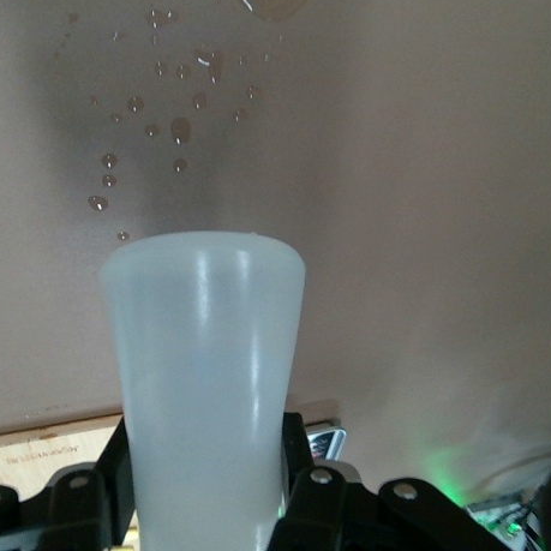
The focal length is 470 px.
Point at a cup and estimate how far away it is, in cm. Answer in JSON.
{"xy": [204, 305], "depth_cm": 12.9}
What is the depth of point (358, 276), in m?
0.458
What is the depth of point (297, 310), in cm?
15.3
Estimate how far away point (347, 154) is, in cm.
36.5
